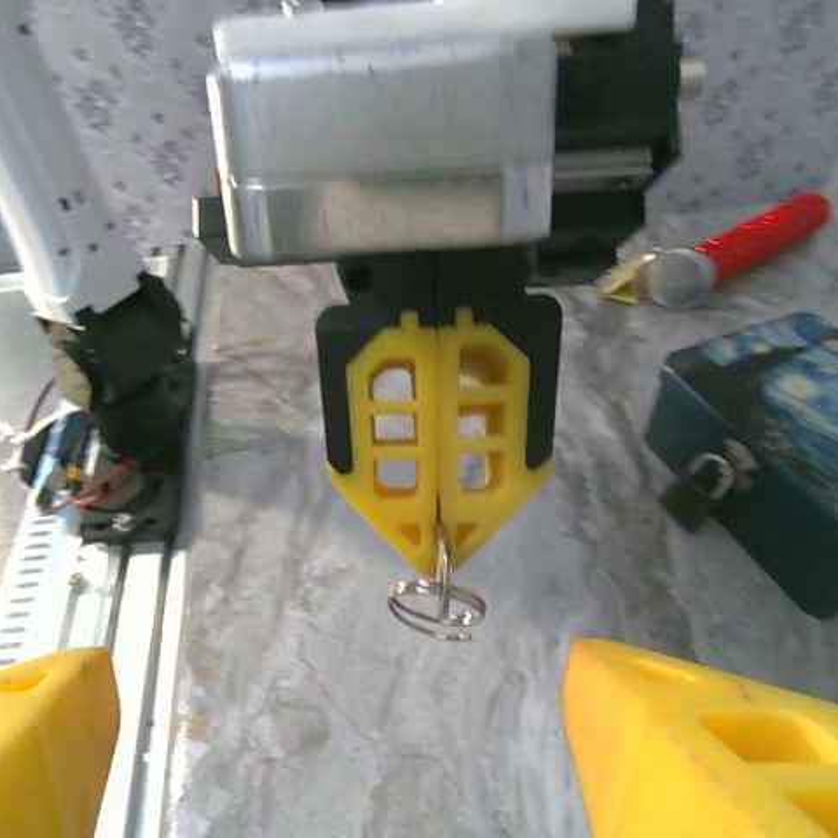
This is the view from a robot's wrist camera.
(1) Need depth of the blue painted tin located at (795,439) from the camera. Tell me briefly.
Solution: Depth: 395 millimeters.
(2) how much distance between gripper fingers and the padlock located at (702,491)
Tell me briefly.
Solution: Something like 410 millimeters.
(3) quick check: the blue painted tin located at (795,439) left or right of the tool tip
Tell me briefly.
Solution: Confirmed: right.
